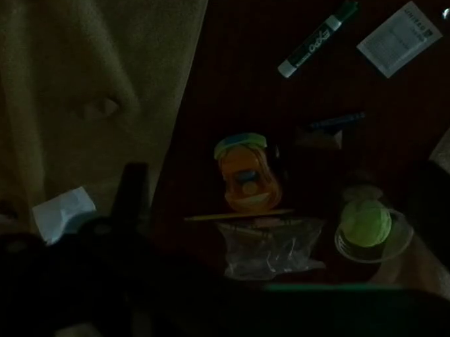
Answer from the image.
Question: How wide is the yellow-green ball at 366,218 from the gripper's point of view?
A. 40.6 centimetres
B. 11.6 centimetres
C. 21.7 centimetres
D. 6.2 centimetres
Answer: D.

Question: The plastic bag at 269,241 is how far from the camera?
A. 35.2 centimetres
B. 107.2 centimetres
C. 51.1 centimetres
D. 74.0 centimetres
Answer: D.

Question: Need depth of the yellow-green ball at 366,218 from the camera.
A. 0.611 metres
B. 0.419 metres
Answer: A.

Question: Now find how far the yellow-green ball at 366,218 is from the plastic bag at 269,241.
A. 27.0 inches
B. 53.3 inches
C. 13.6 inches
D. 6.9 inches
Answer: D.

